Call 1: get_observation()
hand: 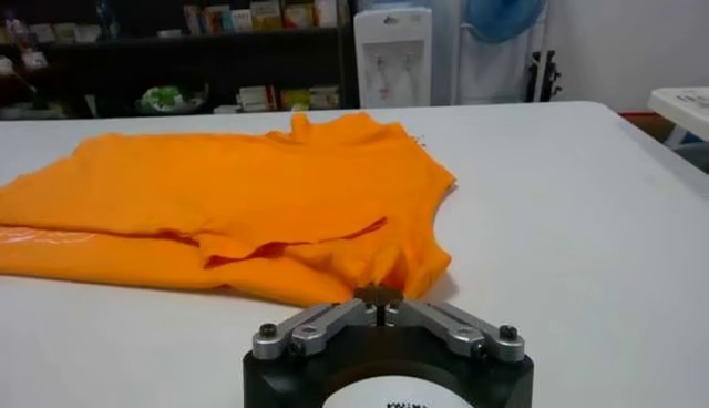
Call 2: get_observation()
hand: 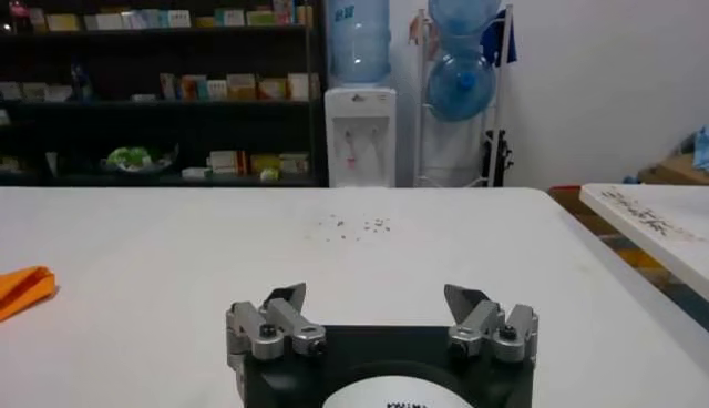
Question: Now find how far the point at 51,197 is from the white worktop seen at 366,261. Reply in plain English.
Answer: It's about 23.9 inches.

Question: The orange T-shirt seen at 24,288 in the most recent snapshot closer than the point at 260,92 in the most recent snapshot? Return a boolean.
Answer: True

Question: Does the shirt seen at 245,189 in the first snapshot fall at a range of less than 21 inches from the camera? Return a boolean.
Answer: True

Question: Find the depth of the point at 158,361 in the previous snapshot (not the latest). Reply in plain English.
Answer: About 8.6 inches.

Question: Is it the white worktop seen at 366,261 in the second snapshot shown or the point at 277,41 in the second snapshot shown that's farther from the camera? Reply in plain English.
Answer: The point at 277,41 in the second snapshot shown is deeper.

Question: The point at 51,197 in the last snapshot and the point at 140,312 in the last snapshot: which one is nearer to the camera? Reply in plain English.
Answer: The point at 140,312 in the last snapshot sits closer.

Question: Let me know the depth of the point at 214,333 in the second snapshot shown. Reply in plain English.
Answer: About 12.6 inches.

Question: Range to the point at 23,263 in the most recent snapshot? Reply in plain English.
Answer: Somewhere near 17.3 inches.

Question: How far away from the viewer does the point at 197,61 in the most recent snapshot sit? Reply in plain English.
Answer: About 73.1 inches from the camera.

